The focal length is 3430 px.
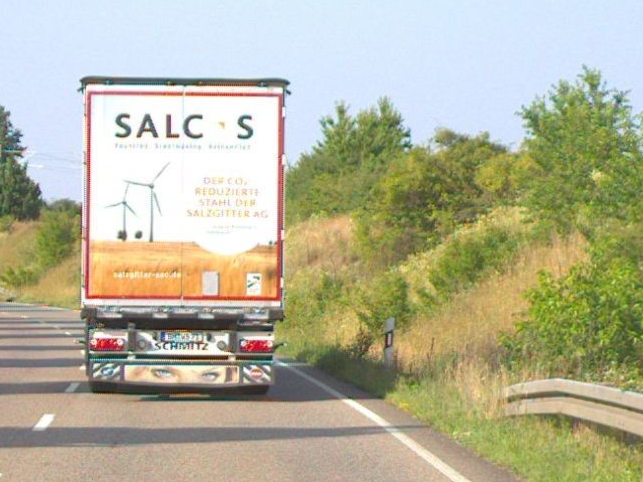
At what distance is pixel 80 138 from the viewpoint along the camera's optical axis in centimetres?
4172

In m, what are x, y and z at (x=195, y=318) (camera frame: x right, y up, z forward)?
(-1.68, -1.02, 45.59)

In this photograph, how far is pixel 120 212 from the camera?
41742 mm

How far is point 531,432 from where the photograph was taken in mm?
30205

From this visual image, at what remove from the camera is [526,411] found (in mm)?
33767

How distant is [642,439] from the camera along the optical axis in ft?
90.8

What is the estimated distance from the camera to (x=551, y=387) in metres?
32.6

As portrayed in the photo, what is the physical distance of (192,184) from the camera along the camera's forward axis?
42154mm

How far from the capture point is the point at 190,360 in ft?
138

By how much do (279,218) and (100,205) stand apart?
2205 millimetres

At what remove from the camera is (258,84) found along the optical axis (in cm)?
4200

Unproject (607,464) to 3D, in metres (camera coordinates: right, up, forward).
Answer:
(2.14, -1.66, 25.60)

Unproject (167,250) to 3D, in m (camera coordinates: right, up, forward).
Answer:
(-1.89, -0.11, 42.02)
